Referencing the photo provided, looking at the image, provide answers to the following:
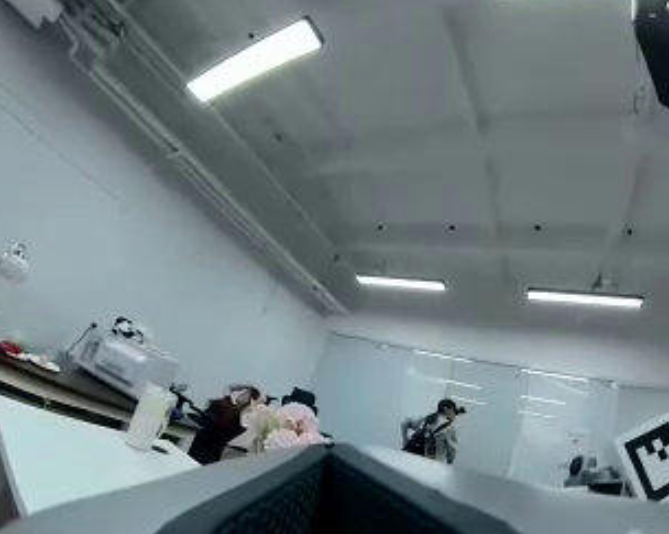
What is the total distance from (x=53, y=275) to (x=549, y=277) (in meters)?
6.082

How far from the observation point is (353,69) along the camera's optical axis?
2.841m

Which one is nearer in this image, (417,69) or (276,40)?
(276,40)

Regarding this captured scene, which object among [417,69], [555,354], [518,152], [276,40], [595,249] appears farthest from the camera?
[555,354]

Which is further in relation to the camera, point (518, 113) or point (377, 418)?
point (377, 418)

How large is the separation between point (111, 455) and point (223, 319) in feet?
12.108

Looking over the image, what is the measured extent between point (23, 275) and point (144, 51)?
8.538 ft

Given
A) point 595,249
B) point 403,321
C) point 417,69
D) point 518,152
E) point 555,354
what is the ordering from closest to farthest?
point 417,69
point 518,152
point 595,249
point 555,354
point 403,321

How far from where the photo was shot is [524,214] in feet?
12.271

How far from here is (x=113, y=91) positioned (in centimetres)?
252.0

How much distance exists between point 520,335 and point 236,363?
161.60 inches

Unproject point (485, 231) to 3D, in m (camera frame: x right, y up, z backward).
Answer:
(2.029, 0.489, -4.261)

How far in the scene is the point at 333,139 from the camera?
3768 millimetres

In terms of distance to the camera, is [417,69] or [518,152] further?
[518,152]

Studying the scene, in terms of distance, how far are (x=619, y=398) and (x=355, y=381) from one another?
3.830m

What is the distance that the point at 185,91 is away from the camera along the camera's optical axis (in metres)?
3.057

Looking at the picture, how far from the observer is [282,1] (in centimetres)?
234.4

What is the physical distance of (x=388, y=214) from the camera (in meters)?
4.698

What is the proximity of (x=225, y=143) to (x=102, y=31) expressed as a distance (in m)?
1.878

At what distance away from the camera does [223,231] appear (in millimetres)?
4244

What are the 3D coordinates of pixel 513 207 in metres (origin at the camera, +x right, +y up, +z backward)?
(2.155, 0.733, -3.716)

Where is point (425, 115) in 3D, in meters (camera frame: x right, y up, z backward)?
(0.895, 1.502, -3.079)

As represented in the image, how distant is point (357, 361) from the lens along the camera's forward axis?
5300mm
